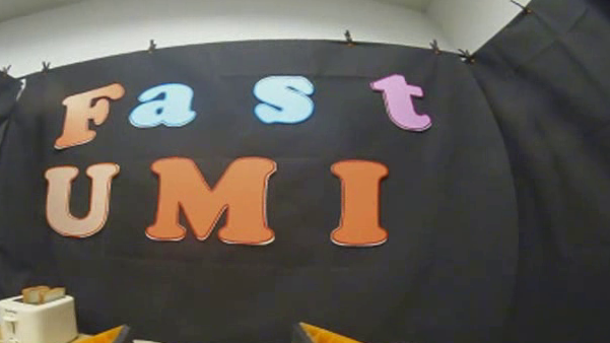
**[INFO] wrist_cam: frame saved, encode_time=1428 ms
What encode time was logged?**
The logged encode time was 1428 ms.

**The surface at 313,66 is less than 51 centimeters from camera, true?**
nope

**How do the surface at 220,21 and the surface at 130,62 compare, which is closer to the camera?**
the surface at 130,62

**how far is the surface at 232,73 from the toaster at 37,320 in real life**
71.6 centimeters

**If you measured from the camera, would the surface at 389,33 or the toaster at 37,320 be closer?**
the toaster at 37,320

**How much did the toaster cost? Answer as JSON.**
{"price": null, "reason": "The photo can't show what the toaster cost."}

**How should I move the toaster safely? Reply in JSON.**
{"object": "toaster", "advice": "Make sure it is unplugged and cool, then hold it by the sides and keep it upright."}

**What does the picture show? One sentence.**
Colourful cut-out letters spelling "Fast UMI" hang on a black cloth backdrop, with a white toaster at the lower left and yellow-orange gripper tips at the bottom edge.

